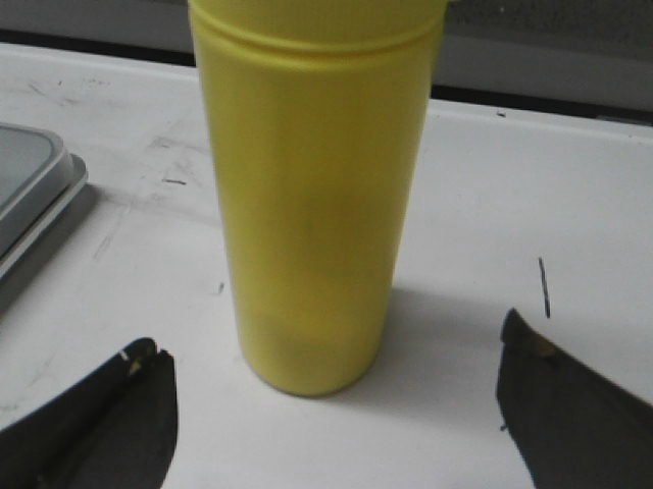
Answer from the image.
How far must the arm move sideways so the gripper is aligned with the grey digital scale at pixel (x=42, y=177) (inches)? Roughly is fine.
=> Left by 5 inches
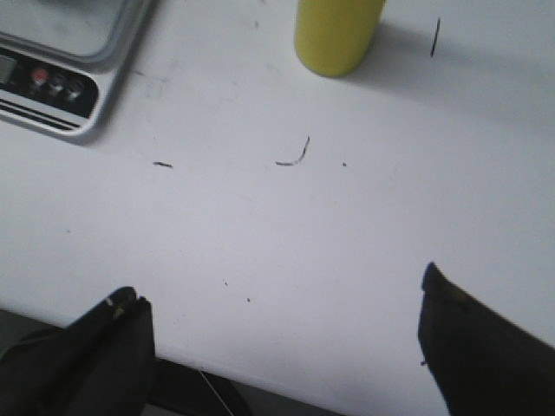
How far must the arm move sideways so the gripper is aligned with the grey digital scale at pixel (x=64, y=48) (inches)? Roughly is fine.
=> Left by 6 inches
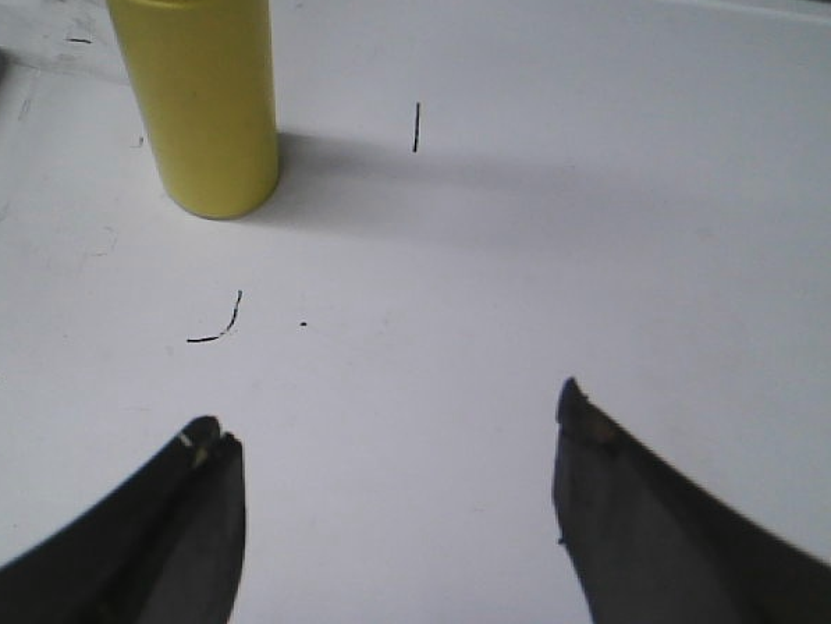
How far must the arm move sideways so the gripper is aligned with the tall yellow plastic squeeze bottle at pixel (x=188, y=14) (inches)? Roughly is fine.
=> Left by 3 inches
